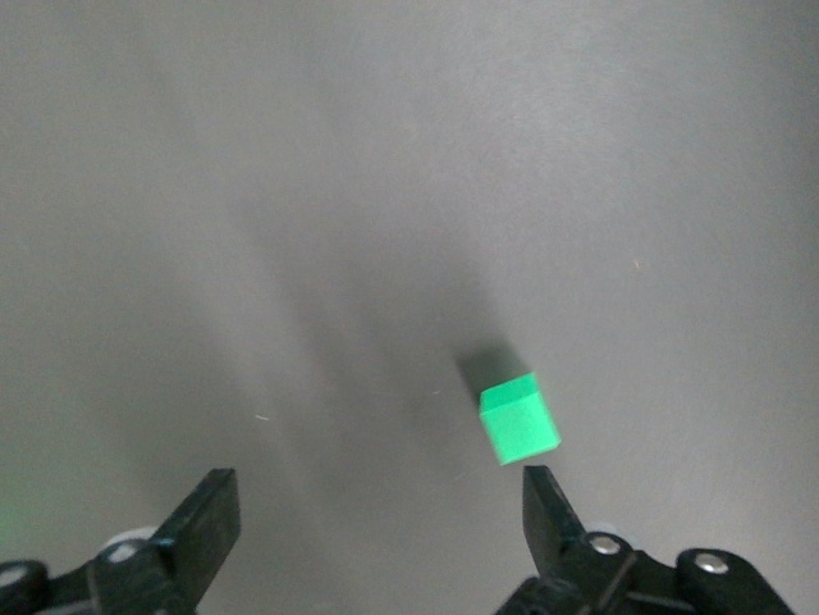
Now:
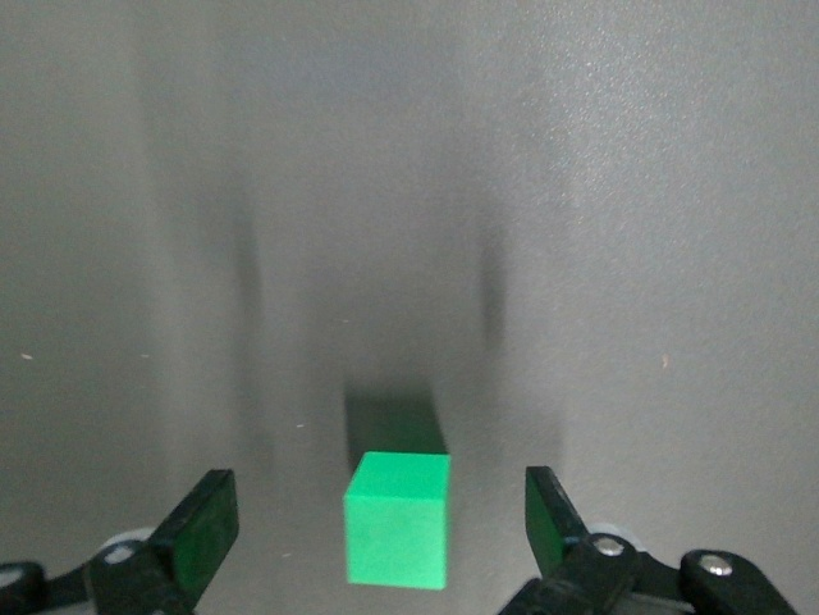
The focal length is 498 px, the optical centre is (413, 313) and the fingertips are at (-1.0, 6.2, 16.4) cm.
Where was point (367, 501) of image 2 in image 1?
[494, 411]
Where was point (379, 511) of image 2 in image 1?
[503, 414]
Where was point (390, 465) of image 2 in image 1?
[499, 390]
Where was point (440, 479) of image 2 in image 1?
[533, 385]
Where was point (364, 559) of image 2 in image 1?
[507, 442]
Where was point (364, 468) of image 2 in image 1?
[484, 399]
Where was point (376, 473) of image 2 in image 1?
[493, 398]
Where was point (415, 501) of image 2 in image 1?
[523, 401]
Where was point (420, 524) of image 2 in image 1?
[530, 413]
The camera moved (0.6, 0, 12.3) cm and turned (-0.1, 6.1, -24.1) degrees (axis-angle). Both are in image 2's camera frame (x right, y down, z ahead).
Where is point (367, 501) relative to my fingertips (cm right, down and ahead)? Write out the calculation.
Match in image 1: (494, 411)
Lens distortion: small
With the camera's turn undone = (494, 411) rotated by (0.1, -6.1, 24.1) degrees = (395, 423)
Disparity in y = 423 - 501 = -78 px
Pixels from centre = 423 - 313 = 110 px
Depth = (focal length * move down - pixels from centre * move ahead) / disparity = (498 * 0 - 110 * 12.3) / (-78) = (0 - 1353) / (-78) = -1353 / (-78) = 17.3 cm
Right of the camera = (x - centre x) * depth / focal length = (367 - 413) * 17.3 / 498 = -1.6 cm
Down from the camera = (y - centre y) * depth / focal length = (501 - 313) * 17.3 / 498 = 6.5 cm
From the fingertips = (right, down, depth) - fingertips = (-1.6, 6.5, 17.3) - (-1.0, 6.2, 16.4) = (-0.6, 0.3, 0.9) cm
If I closed now, would that point be between the fingertips? maybe
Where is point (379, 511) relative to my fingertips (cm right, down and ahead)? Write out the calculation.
Match in image 1: (503, 414)
Lens distortion: small
With the camera's turn undone = (503, 414) rotated by (0.1, -6.1, 24.1) degrees = (402, 429)
Disparity in y = 429 - 511 = -82 px
Pixels from centre = 429 - 313 = 116 px
Depth = (focal length * move down - pixels from centre * move ahead) / disparity = (498 * 0 - 116 * 12.3) / (-82) = (0 - 1426.8) / (-82) = -1426.8 / (-82) = 17.4 cm
Right of the camera = (x - centre x) * depth / focal length = (379 - 413) * 17.4 / 498 = -1.2 cm
Down from the camera = (y - centre y) * depth / focal length = (511 - 313) * 17.4 / 498 = 6.9 cm
From the fingertips = (right, down, depth) - fingertips = (-1.2, 6.9, 17.4) - (-1.0, 6.2, 16.4) = (-0.2, 0.7, 1.0) cm
If I closed now, would that point be between the fingertips? maybe
